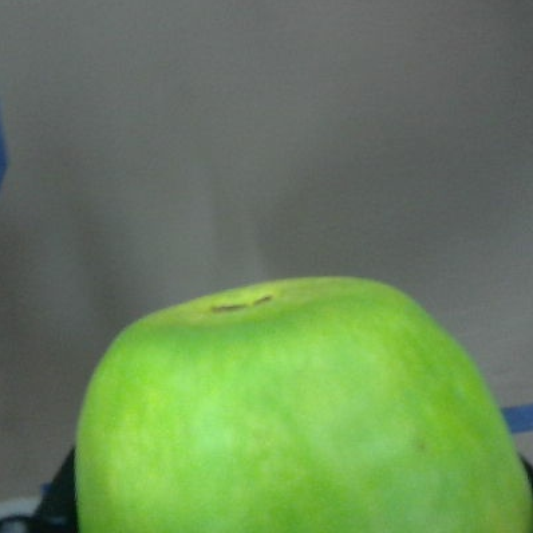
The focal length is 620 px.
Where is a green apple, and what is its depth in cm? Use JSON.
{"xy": [296, 405], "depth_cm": 12.8}
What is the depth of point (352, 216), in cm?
20.8
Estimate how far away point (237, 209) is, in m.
0.209
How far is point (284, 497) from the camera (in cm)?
11.5
